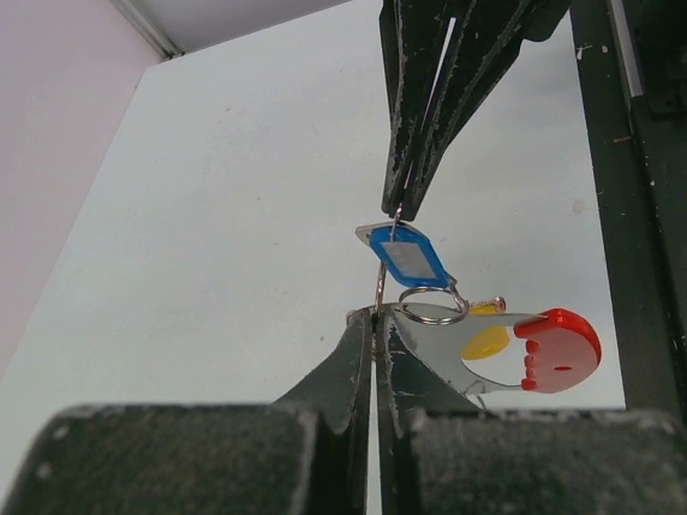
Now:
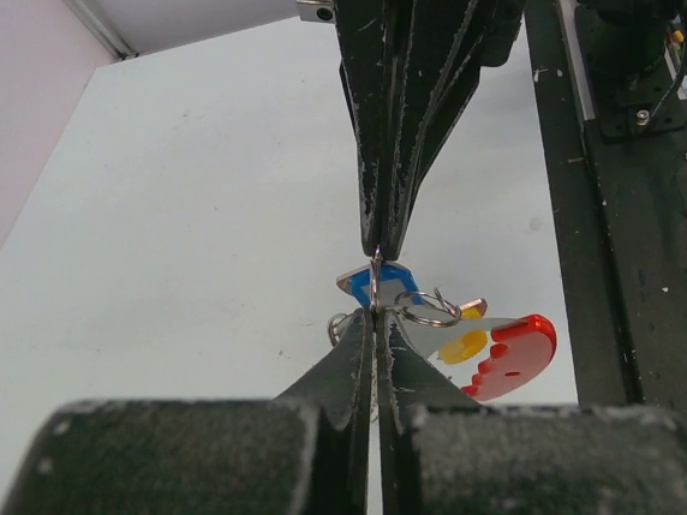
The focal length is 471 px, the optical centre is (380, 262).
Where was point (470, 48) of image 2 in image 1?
moved
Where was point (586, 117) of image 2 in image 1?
[633, 93]
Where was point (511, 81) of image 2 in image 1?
[552, 59]
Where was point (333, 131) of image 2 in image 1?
[371, 119]
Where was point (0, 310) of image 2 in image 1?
[65, 298]
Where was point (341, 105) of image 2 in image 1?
[378, 87]
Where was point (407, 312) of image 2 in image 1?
moved
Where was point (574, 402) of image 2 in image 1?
[619, 389]
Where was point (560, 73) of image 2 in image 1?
[605, 49]
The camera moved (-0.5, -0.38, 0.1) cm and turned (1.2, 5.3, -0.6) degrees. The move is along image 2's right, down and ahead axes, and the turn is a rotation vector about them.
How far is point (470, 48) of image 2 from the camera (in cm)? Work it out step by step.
In image 1: it moved, so can't triangulate
Depth ≈ 15.7 cm
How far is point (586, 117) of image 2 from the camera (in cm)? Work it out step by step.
In image 1: (633, 93)
Lens distortion: small
Corrected for the turn = (633, 93) rotated by (-1.2, -5.3, 0.6) degrees = (579, 113)
Parallax in x = 579 - 586 = -7 px, too small to triangulate
Depth ≈ 46.2 cm
